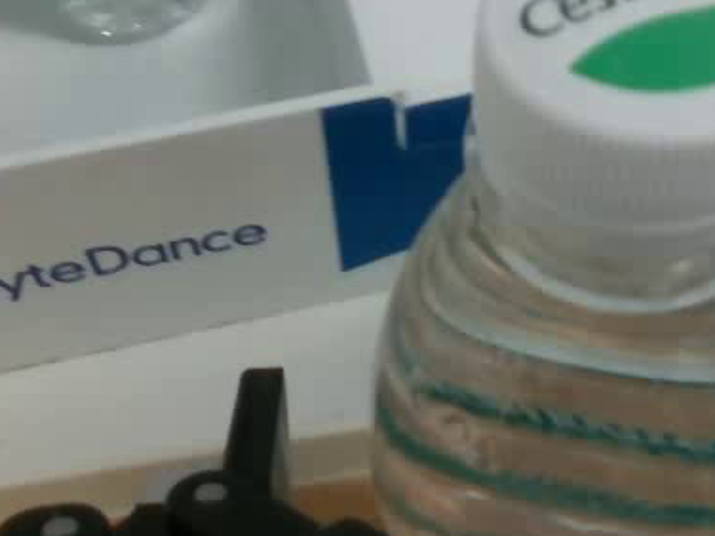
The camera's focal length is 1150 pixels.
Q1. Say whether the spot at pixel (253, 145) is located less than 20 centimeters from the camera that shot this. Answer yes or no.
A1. no

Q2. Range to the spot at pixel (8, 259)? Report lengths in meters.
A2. 0.266 meters

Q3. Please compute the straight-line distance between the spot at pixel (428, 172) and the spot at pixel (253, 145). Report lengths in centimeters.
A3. 4.5 centimeters

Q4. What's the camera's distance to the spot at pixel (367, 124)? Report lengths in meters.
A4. 0.253 meters

